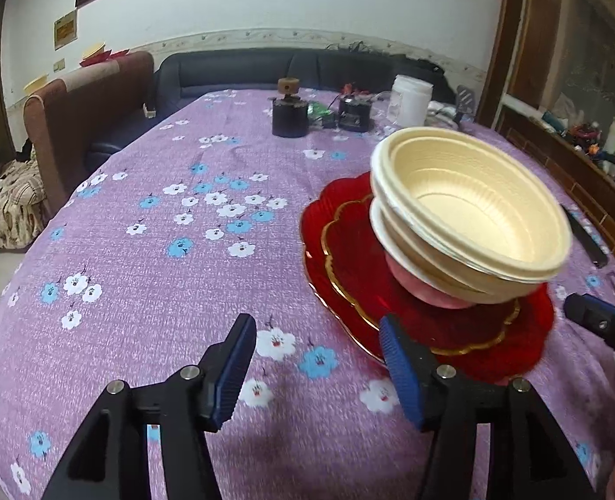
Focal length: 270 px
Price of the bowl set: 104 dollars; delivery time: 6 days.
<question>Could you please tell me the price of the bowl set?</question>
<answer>104 dollars</answer>
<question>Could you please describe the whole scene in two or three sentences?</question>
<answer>A long surface with a purple floral pattern fills most of the view, with cream bowls and red scalloped dishware on the right. Dark containers and a white jar stand towards the far end, with dark padded seating behind them. Black gripper fingers are visible in the foreground.</answer>
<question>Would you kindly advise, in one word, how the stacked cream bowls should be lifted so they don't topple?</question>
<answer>Carefully</answer>
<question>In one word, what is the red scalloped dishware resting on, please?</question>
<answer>Tablecloth</answer>
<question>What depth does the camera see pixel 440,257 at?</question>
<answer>Around 4.6 inches.</answer>
